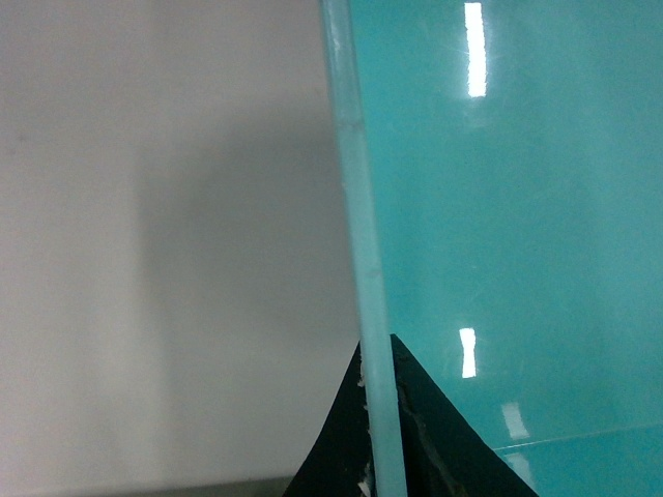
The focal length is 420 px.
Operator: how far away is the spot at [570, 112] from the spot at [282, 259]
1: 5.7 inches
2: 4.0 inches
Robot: 1: 5.7 inches
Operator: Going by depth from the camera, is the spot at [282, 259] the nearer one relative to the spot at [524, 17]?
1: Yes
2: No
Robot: 2: No
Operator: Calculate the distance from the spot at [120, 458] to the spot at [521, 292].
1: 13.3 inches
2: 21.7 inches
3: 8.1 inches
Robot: 3: 8.1 inches
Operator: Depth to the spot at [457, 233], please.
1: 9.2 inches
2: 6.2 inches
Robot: 2: 6.2 inches
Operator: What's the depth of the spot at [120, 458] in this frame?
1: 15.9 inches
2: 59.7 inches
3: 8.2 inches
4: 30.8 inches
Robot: 3: 8.2 inches
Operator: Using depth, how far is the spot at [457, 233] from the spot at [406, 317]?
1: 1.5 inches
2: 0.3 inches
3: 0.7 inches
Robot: 1: 1.5 inches
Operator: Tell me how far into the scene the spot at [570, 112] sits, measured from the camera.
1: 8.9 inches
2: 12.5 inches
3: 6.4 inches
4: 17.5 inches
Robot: 3: 6.4 inches
